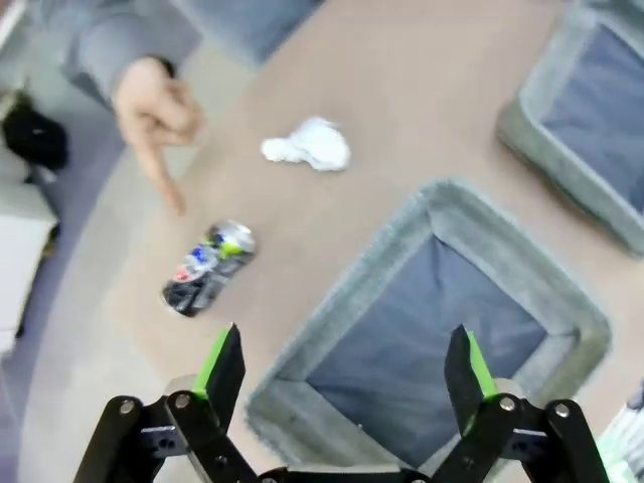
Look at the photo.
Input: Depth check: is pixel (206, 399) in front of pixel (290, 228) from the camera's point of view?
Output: Yes
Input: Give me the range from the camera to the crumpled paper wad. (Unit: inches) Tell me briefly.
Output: Roughly 14.1 inches from the viewpoint.
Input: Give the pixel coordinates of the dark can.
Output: (210, 267)
